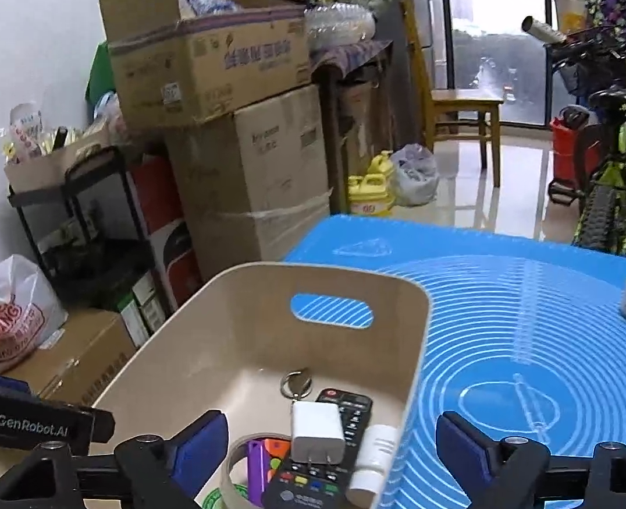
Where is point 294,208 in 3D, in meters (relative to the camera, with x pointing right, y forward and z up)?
(-0.052, 1.187, 0.125)

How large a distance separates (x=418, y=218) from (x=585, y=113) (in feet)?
3.33

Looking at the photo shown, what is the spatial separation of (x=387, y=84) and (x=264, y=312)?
173.8 centimetres

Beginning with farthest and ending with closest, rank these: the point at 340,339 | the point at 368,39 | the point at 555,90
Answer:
the point at 555,90 > the point at 368,39 > the point at 340,339

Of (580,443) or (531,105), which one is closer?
(580,443)

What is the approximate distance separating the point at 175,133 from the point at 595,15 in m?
1.83

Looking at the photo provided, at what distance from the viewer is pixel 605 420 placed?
31.5 cm

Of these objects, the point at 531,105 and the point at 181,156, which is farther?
the point at 531,105

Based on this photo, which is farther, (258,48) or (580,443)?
(258,48)

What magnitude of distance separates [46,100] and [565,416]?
57.90 inches

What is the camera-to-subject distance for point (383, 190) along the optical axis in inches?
61.32

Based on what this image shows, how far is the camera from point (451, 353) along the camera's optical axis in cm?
43.0

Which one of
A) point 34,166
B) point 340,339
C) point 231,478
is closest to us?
point 231,478

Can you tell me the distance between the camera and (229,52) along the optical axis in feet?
2.89

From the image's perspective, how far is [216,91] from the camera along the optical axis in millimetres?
879

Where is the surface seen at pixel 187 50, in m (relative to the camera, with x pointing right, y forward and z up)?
(-0.253, 0.788, 0.416)

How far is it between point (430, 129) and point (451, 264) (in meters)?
1.51

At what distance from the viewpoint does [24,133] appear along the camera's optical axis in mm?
858

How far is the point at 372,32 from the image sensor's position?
1.59 metres

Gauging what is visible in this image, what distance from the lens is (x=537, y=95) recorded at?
2687mm

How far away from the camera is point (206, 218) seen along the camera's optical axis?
1129 mm

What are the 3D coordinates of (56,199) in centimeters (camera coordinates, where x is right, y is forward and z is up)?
(-59.1, 88.1, 14.7)

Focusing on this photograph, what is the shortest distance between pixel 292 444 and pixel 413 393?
9.0 cm
